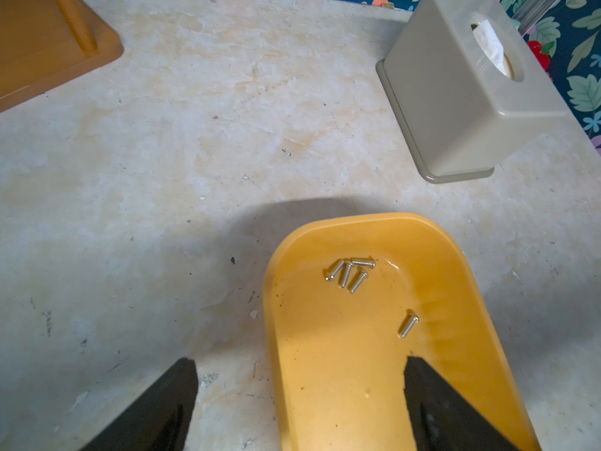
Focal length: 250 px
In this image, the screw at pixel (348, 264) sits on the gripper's right.
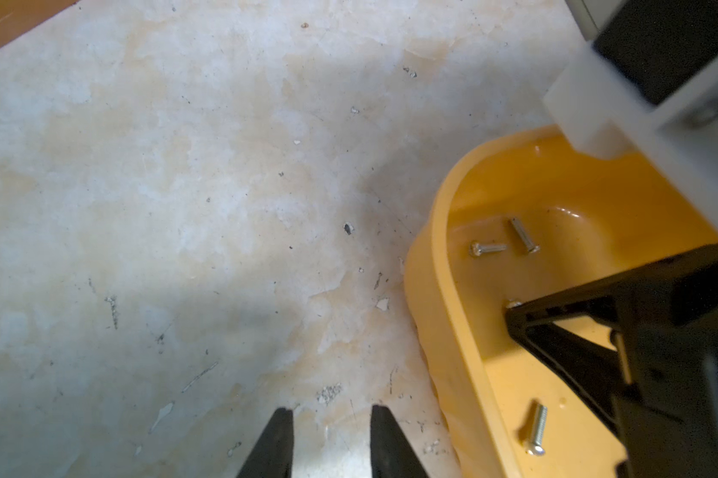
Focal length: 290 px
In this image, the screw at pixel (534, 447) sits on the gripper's right.
